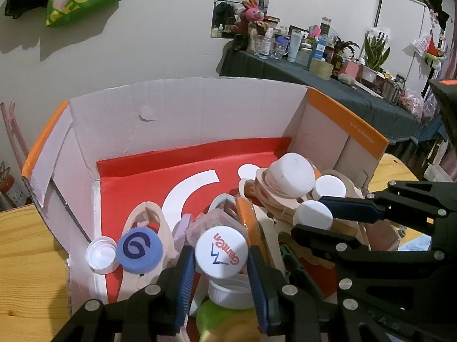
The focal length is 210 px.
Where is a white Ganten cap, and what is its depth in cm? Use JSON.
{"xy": [222, 251], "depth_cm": 11.5}
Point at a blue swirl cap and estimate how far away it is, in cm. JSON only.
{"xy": [139, 249], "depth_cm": 11.5}
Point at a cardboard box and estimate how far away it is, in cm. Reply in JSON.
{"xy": [187, 113], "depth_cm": 20.0}
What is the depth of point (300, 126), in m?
0.257
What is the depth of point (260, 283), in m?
0.084
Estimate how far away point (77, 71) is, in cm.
63.4
